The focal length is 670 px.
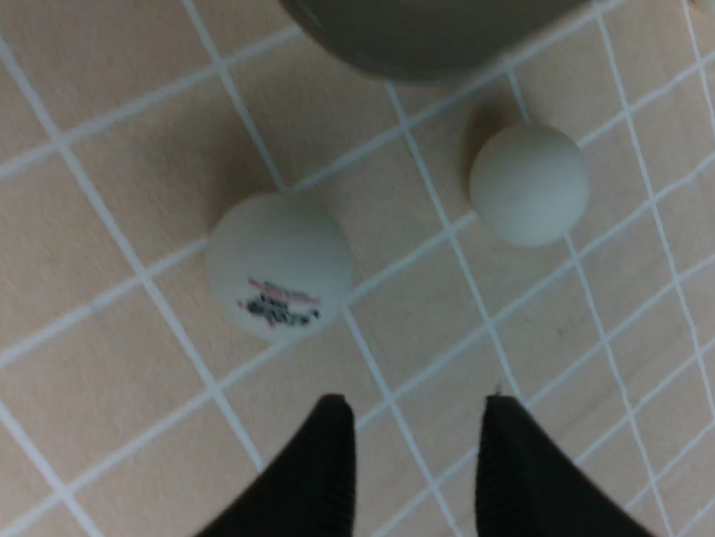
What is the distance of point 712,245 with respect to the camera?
0.299 meters

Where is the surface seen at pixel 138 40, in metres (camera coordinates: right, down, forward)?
(-0.058, -0.061, 0.187)

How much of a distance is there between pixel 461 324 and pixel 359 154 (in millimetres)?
73

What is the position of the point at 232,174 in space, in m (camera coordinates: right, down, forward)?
(-0.037, -0.028, 0.202)

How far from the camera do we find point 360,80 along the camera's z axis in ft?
0.708

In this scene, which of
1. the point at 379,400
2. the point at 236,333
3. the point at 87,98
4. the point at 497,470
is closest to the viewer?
the point at 497,470

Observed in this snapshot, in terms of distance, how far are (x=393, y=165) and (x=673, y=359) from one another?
169mm

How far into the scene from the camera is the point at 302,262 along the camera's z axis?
174 mm

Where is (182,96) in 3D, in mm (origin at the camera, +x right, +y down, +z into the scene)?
(-49, -48, 194)

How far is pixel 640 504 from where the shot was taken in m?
0.300

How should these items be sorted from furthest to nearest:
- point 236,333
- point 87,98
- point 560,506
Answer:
point 236,333
point 87,98
point 560,506

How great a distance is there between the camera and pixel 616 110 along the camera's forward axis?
0.865 ft

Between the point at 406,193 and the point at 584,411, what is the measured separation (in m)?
0.127

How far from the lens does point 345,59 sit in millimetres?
119

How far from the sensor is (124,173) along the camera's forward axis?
190 mm

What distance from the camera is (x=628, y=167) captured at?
0.271 m

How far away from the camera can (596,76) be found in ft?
0.843

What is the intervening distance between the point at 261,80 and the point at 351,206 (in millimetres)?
47

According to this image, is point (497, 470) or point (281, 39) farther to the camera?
point (281, 39)

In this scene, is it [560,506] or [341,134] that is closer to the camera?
[560,506]

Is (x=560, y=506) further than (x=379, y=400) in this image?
No

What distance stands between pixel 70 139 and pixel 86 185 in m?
0.012

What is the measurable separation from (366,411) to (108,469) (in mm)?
82
